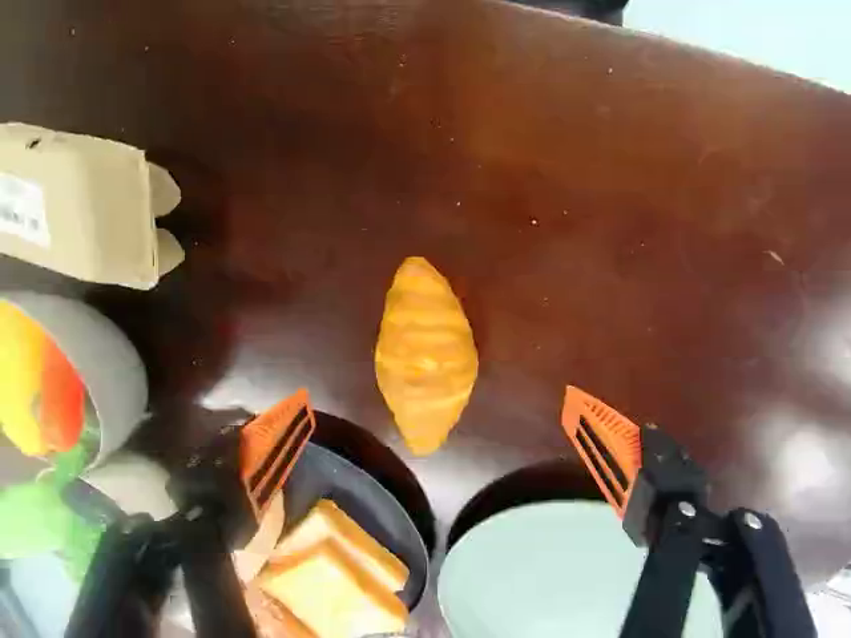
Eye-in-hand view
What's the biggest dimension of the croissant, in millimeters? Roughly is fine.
About 123 mm
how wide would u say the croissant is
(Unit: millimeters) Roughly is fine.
About 63 mm
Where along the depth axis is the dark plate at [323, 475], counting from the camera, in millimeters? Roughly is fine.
About 288 mm
